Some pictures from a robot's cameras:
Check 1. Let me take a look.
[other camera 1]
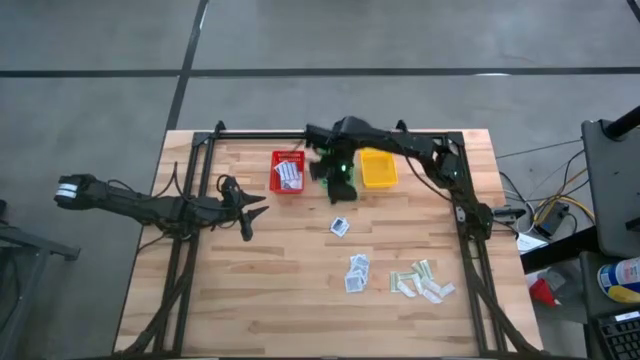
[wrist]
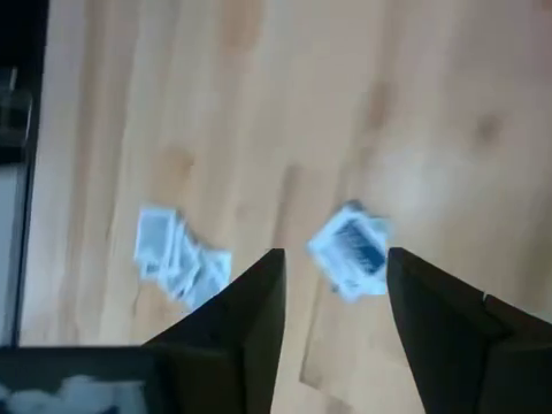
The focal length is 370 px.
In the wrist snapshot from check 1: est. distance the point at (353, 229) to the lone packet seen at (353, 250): 14 mm
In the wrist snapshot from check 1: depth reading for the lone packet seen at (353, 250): 246 mm
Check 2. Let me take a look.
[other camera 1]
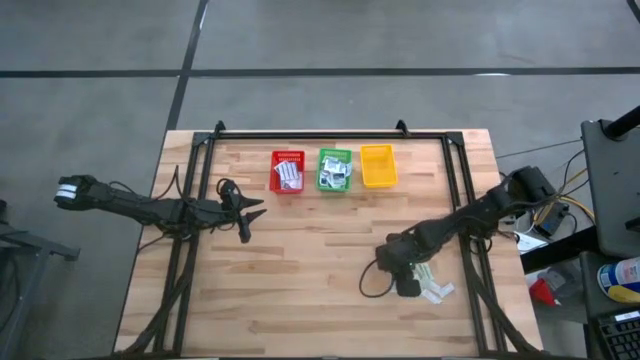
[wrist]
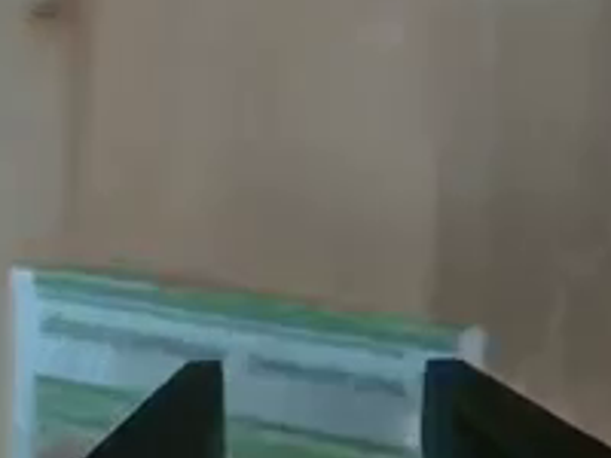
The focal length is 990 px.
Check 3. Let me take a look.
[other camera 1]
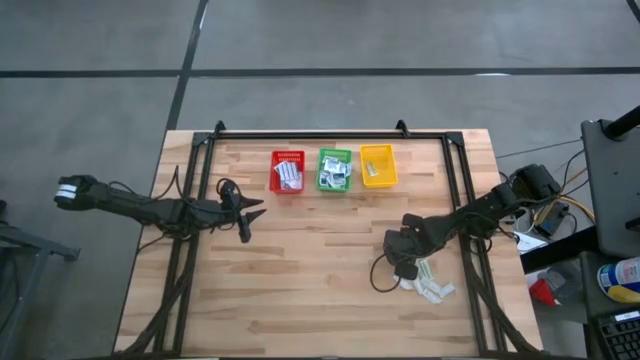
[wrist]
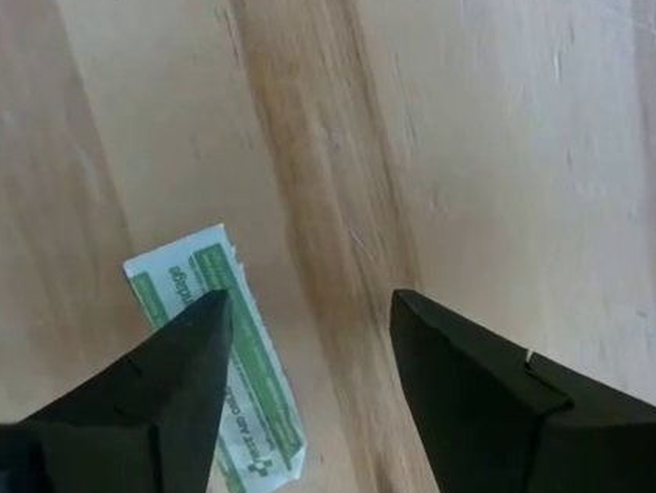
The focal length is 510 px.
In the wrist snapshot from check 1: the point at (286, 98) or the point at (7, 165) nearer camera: the point at (286, 98)
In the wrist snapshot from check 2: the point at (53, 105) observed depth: 124 mm
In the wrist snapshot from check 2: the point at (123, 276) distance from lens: 125 mm
